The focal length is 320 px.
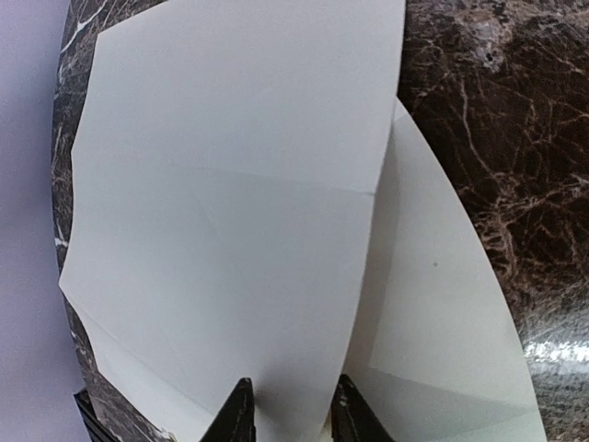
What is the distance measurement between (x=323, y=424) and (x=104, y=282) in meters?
0.144

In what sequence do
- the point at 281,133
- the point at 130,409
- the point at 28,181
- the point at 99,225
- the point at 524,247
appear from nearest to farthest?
the point at 524,247
the point at 281,133
the point at 99,225
the point at 130,409
the point at 28,181

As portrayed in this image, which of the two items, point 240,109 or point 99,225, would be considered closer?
point 240,109

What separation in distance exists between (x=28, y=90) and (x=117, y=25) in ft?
0.455

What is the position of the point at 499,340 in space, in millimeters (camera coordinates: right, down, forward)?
(59, 33, 70)

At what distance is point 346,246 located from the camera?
9.0cm

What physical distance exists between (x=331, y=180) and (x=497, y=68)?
0.058 metres

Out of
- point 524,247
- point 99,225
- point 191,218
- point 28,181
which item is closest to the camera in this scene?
point 524,247

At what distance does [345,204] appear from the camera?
3.50 inches

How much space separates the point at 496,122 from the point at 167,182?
12.0cm

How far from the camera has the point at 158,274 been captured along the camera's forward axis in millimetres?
135

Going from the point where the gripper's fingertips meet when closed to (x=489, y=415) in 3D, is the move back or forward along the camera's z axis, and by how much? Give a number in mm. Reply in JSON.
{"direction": "back", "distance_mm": 21}

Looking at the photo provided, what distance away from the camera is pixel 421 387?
82 mm

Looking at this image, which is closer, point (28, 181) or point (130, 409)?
point (130, 409)

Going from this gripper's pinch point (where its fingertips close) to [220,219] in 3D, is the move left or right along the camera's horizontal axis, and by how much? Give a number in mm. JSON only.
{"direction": "left", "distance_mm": 26}

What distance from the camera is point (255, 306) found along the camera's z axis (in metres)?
0.108

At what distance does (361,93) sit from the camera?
0.271ft

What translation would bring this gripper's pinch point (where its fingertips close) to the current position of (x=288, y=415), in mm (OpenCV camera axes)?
(-2, 21, 15)

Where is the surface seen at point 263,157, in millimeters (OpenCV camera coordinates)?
(-7, -21, 101)

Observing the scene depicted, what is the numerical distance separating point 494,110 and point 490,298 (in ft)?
0.163

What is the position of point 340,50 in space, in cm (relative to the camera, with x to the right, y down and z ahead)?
(1.6, -5.1, 8.4)

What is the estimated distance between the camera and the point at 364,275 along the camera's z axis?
88 millimetres

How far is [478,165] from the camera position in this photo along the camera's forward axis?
0.071 m

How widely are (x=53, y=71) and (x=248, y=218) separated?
26.1 centimetres

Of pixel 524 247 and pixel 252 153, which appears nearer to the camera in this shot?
pixel 524 247

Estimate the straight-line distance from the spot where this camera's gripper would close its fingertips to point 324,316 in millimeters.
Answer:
27

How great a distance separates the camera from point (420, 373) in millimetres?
82
